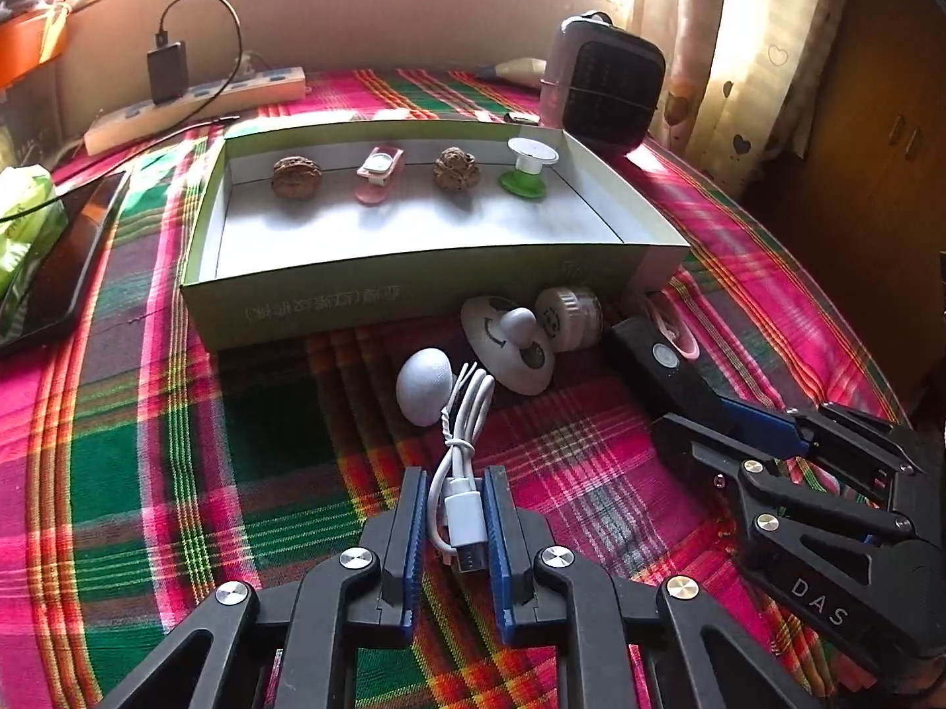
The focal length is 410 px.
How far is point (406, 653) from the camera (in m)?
0.097
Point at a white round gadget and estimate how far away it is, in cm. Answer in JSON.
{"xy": [426, 377], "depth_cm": 12.8}
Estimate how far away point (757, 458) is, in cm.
10.8
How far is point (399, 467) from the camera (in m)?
0.132
